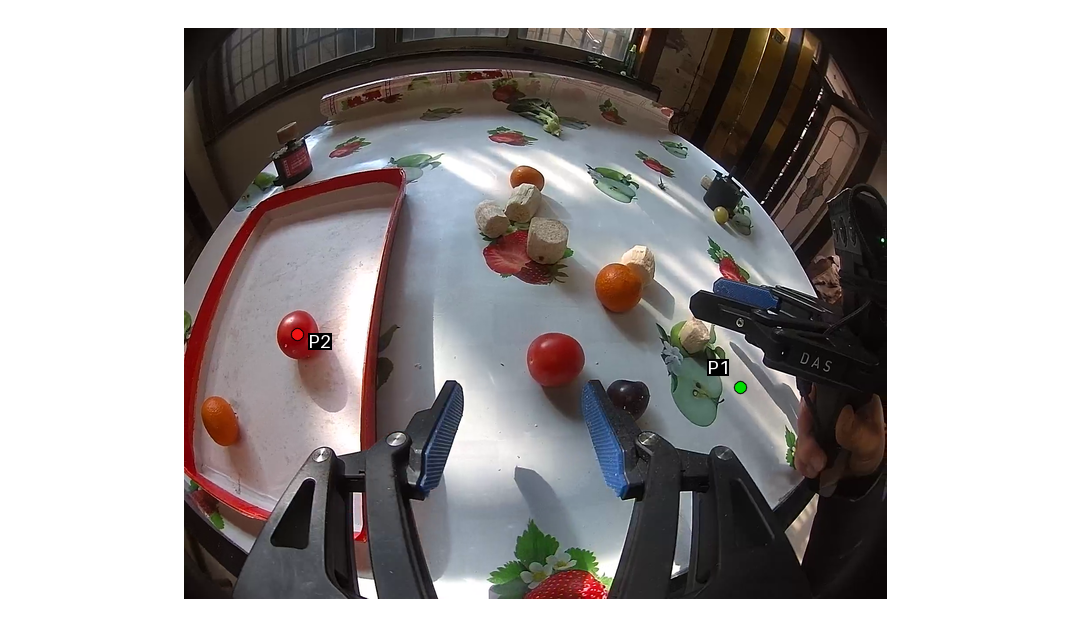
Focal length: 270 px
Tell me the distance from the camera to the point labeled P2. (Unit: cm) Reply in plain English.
The distance between the lens and the point labeled P2 is 12.5 centimetres.
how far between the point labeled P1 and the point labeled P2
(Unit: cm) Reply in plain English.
Measured point to point, the point labeled P1 and the point labeled P2 are 34.2 centimetres apart.
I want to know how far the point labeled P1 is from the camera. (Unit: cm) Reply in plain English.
The camera is separated from the point labeled P1 by 17.7 centimetres.
